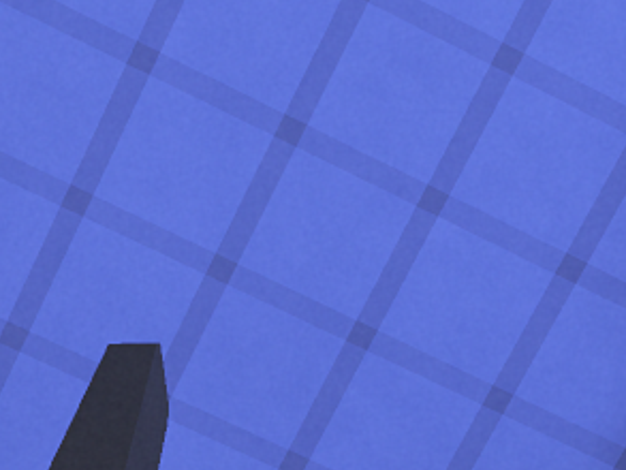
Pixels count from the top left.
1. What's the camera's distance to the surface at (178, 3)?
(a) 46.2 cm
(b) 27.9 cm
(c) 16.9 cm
c
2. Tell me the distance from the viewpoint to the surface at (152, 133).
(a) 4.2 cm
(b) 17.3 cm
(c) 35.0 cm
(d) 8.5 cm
b
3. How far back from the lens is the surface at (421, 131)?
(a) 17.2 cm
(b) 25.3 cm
a
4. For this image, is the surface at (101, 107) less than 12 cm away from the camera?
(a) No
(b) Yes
a
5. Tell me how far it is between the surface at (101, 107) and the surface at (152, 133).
0.7 cm.
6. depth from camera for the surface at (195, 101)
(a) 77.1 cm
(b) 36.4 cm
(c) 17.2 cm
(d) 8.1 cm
c
